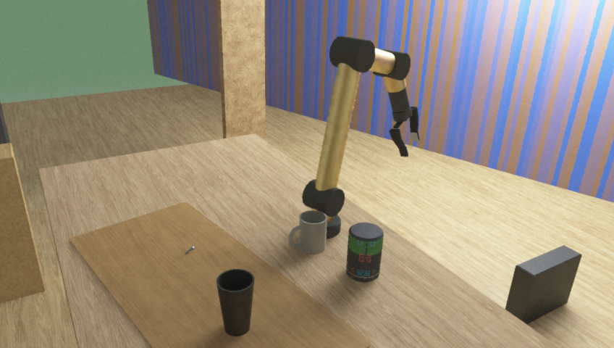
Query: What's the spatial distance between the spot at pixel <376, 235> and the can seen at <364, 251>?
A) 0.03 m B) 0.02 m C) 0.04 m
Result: C
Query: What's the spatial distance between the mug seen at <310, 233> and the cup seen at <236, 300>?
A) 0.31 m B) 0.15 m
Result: A
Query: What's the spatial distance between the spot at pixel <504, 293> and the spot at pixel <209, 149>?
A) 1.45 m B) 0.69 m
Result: A
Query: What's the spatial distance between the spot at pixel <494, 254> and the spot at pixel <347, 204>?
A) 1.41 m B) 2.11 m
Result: A
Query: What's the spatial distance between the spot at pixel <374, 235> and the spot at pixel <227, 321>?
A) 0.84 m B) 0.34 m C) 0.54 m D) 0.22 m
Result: B
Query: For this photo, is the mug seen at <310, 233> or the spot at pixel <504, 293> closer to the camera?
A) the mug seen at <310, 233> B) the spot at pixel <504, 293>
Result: A
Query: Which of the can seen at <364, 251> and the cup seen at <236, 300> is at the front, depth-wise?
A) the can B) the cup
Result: B
